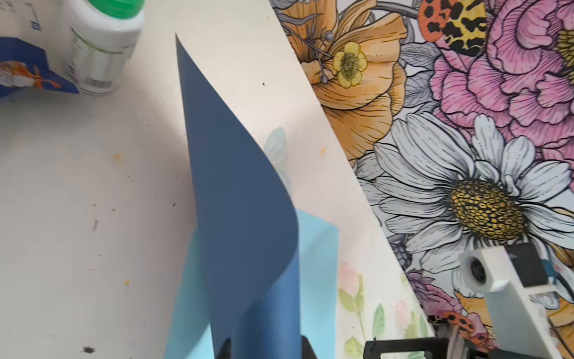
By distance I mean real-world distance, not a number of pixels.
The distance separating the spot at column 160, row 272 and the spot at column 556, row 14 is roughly 47.1 centimetres.
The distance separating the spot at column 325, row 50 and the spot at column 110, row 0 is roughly 37.3 centimetres.
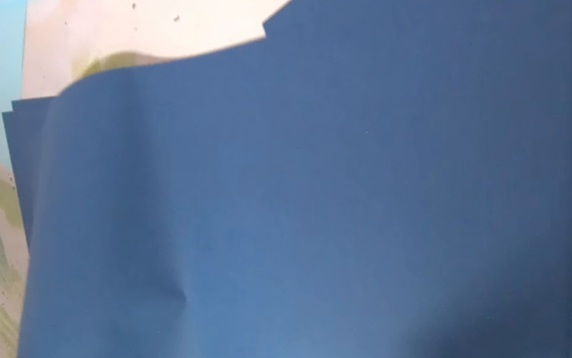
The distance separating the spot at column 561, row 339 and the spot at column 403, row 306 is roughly 3.8 centimetres.
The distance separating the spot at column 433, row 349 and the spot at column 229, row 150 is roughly 8.1 centimetres.
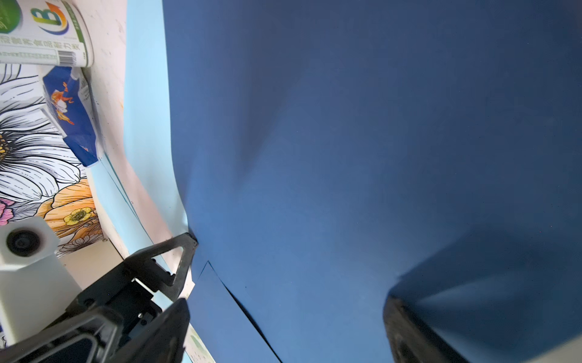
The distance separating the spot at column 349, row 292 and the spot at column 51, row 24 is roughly 30.7 centimetres.
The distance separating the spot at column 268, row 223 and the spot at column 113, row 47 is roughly 18.9 centimetres.
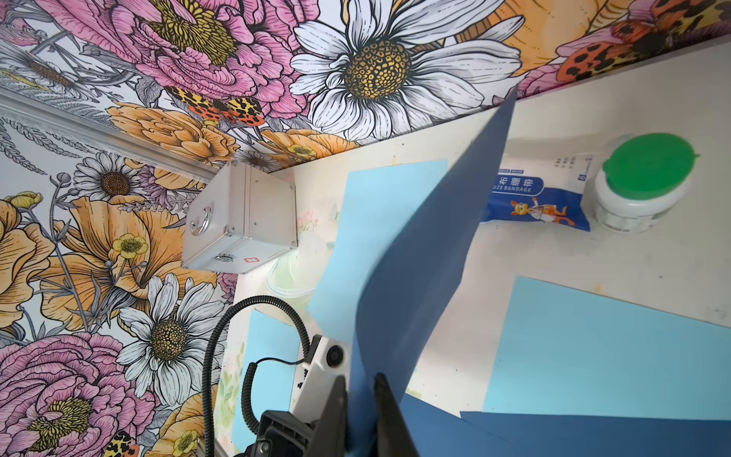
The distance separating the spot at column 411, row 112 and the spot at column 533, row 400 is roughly 39.0 centimetres.
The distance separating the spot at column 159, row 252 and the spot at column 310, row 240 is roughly 43.1 centimetres.
